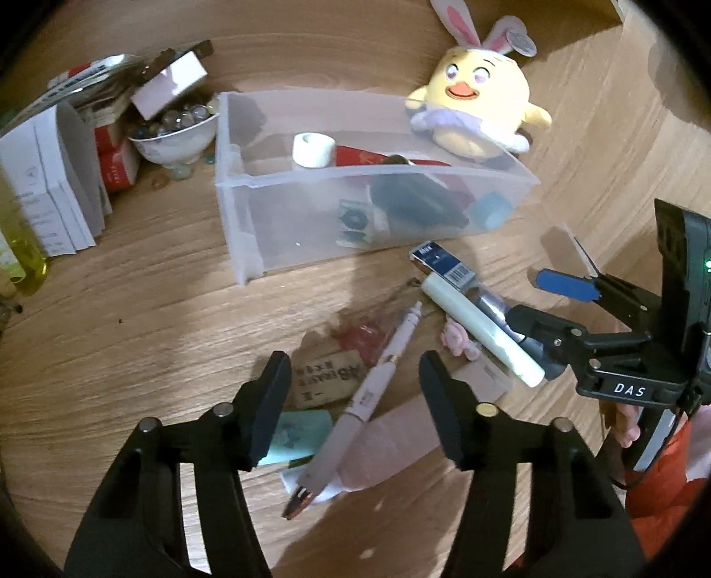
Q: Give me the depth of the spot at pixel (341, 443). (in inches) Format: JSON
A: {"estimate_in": 3.9}
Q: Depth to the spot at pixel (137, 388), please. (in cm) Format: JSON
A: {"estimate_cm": 11.1}
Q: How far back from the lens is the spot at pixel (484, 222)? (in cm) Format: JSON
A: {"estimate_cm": 22.7}
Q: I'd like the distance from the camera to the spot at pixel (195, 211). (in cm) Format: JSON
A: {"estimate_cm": 19.4}
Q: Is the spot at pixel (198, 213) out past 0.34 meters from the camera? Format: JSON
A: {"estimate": false}
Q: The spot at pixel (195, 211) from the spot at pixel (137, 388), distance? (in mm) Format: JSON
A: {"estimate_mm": 147}
